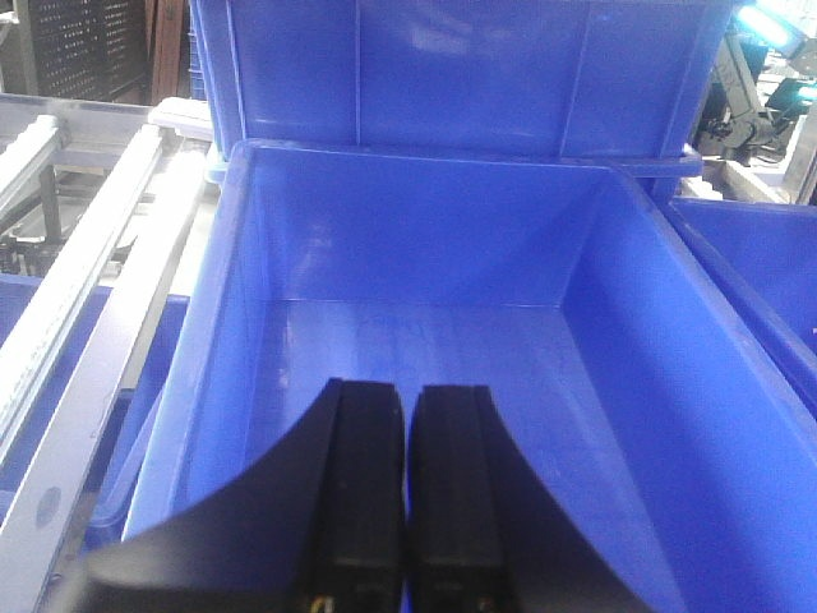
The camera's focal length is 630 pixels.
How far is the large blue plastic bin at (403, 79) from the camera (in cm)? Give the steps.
Physical size ~ 43.2 cm
Endpoints: (206, 79), (706, 79)
Apparent size = 706 - 206 = 500 px
Distance from the camera = focal length * physical size / apparent size = 630 * 43.2 / 500 = 54.4 cm
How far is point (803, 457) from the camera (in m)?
0.336
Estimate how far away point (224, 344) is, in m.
0.377
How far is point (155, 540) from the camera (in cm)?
6.8
